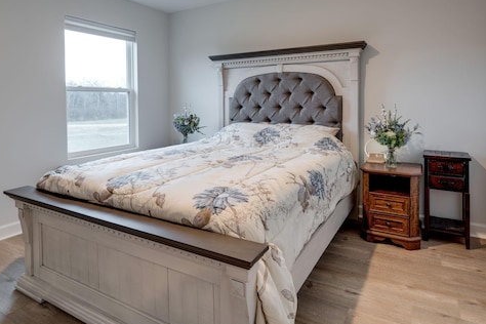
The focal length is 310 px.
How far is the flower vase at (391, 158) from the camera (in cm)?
268.4
